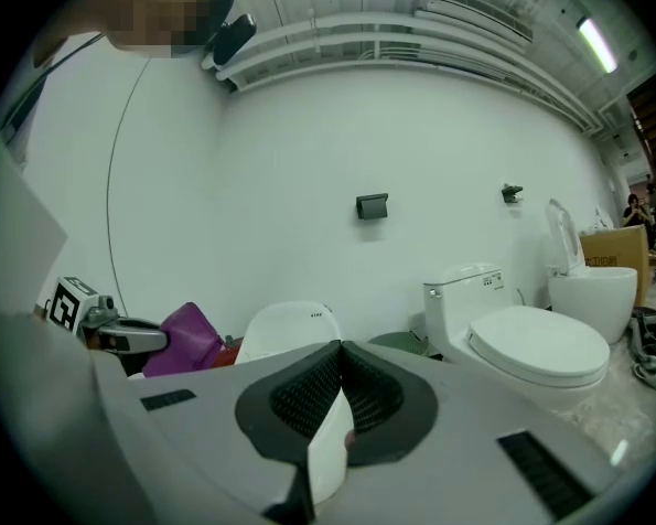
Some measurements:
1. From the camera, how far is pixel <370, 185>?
Roughly 95.0 cm.
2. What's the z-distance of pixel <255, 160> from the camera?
106.9 cm.
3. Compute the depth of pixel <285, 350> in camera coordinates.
Depth: 63.1 cm.
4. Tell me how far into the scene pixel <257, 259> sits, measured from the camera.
105.3 cm, roughly.
